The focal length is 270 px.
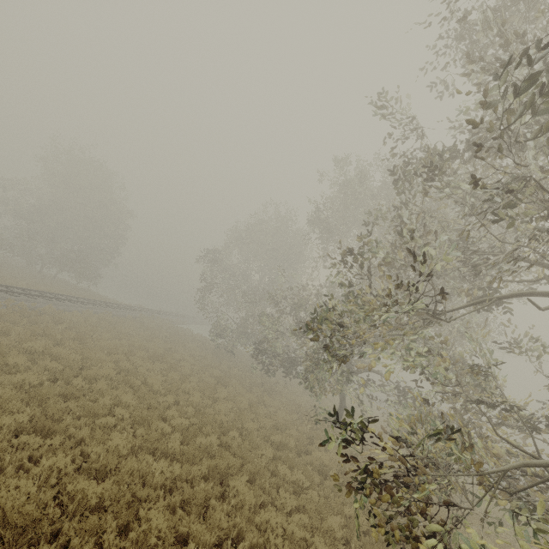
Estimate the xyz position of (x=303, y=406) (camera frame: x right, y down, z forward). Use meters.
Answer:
(1.98, 9.08, 18.94)

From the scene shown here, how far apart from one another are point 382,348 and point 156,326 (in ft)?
101

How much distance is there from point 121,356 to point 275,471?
9385 millimetres

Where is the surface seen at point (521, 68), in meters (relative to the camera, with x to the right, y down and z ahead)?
(4.73, -3.96, 5.27)

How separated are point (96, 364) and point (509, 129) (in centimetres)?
1498

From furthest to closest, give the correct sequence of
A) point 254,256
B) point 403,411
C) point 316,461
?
point 254,256 → point 403,411 → point 316,461

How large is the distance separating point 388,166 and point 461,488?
16.7 m

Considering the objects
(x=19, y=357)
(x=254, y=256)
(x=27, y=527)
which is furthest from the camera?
(x=254, y=256)

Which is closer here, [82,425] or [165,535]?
[165,535]

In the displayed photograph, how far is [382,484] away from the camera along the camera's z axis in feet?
15.1

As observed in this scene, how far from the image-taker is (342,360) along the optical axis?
609 centimetres

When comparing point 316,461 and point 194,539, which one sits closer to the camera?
point 194,539

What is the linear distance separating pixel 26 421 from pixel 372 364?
8.08 metres

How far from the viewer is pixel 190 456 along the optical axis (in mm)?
7688

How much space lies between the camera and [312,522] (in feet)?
23.1

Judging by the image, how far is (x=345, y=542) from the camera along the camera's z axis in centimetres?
681

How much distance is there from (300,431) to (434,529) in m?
10.7

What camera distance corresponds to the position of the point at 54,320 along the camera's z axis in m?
16.2

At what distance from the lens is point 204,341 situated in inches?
1183

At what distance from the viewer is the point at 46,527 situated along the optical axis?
4.13m

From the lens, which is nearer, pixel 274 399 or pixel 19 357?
pixel 19 357

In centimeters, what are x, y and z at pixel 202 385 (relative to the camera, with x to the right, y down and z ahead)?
(-393, 602, 1488)
